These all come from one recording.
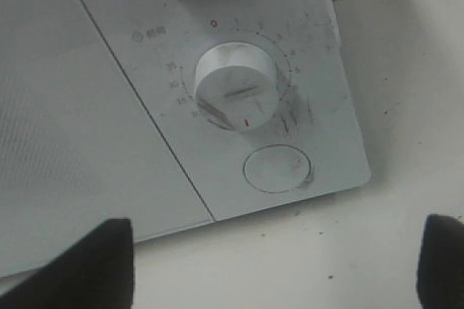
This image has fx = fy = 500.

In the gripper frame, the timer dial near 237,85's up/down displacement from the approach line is 0.5 inches up.
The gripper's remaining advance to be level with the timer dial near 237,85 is 3.9 inches.
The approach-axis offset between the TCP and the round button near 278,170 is 5.4 inches.
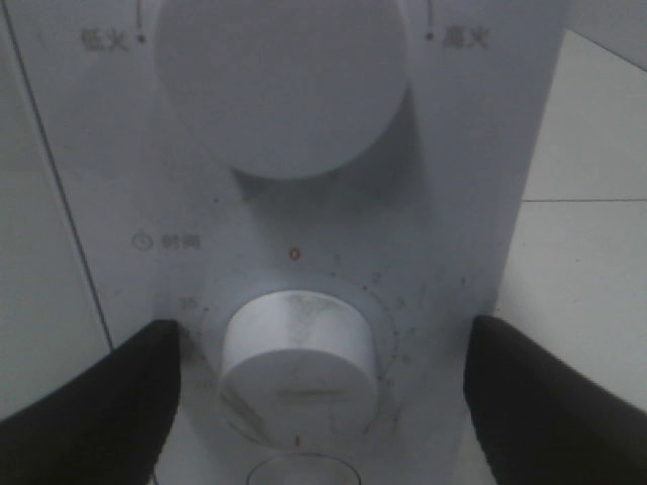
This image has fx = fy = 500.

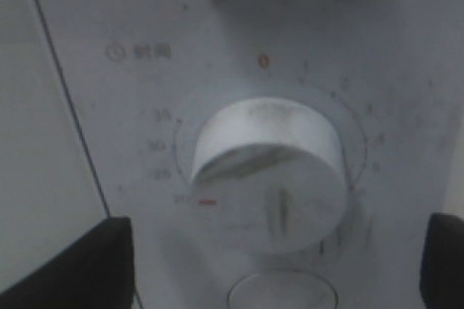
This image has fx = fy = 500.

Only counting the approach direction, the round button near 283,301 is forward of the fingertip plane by 1.2 inches.
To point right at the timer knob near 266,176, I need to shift 0.1 inches to the left and 0.8 inches up.
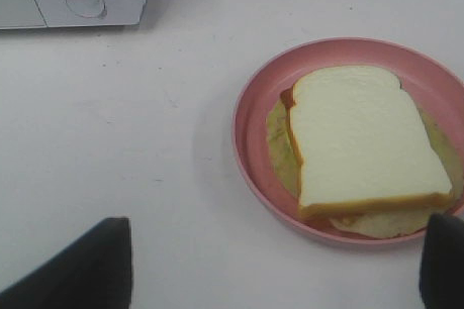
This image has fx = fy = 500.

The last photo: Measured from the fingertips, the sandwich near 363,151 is 10.1 inches away.
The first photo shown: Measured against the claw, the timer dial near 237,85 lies left.
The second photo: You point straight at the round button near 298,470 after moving 0.3 inches to the left and 2.1 inches down.
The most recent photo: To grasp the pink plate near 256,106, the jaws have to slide left.
